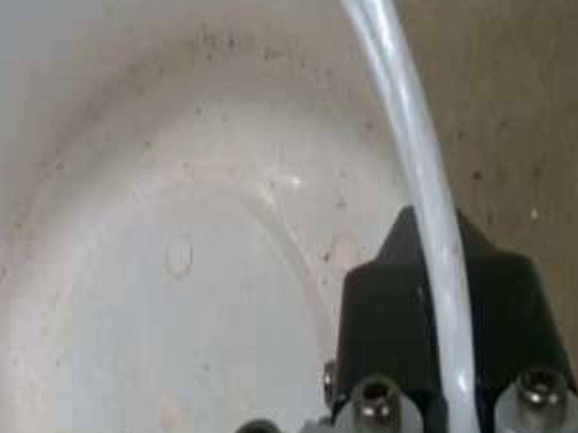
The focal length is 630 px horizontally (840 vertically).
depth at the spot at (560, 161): 73.4 cm
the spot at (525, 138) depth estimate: 76.3 cm
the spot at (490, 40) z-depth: 79.8 cm
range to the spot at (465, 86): 81.7 cm
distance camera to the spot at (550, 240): 73.6 cm
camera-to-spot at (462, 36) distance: 82.3 cm
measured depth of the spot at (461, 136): 81.6 cm
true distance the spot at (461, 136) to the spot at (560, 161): 13.6 cm
